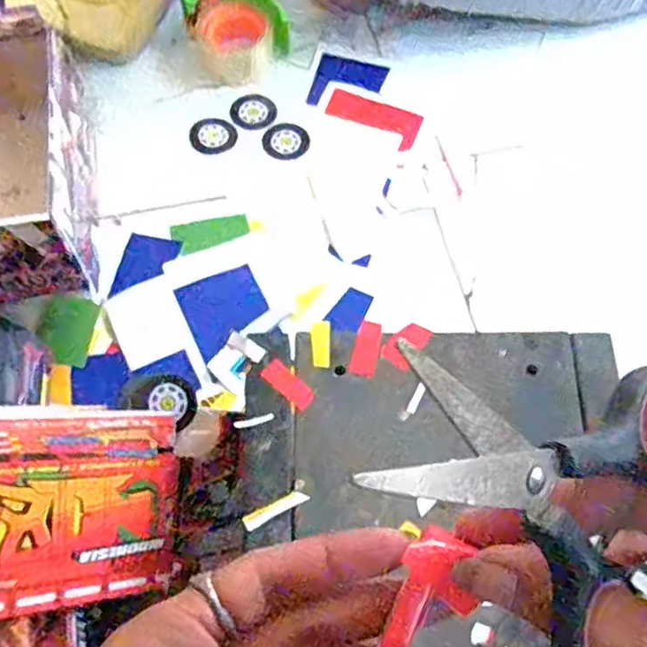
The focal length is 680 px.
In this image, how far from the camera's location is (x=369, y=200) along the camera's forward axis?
0.802 m

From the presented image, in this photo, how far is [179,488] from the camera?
1.772ft

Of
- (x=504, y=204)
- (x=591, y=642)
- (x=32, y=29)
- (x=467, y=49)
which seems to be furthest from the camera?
(x=467, y=49)

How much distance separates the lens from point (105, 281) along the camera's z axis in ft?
2.524

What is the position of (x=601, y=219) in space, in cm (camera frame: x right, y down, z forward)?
(31.3, -11.5, 78.4)

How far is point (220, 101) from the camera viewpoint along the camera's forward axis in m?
0.853

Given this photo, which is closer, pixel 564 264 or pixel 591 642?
pixel 591 642

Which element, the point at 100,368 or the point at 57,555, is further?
the point at 100,368

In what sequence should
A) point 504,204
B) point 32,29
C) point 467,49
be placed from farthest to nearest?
1. point 467,49
2. point 504,204
3. point 32,29

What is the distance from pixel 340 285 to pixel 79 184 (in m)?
0.281

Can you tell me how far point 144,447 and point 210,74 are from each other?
1.750 feet

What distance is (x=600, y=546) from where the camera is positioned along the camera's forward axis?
0.160 metres

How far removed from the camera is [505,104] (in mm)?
872

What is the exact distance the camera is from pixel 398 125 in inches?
33.46

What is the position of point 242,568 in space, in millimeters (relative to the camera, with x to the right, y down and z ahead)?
(-26, 77, 210)

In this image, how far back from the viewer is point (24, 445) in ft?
1.492

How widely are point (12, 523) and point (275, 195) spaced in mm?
480

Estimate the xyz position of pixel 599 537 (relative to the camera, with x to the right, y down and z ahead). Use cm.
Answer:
(6.6, 5.2, 16.1)

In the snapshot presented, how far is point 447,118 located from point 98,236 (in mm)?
435

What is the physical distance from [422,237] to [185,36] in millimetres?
396

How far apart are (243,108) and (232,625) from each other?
2.420 ft

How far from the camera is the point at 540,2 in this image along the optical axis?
0.830 meters

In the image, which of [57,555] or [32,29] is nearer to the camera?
[57,555]
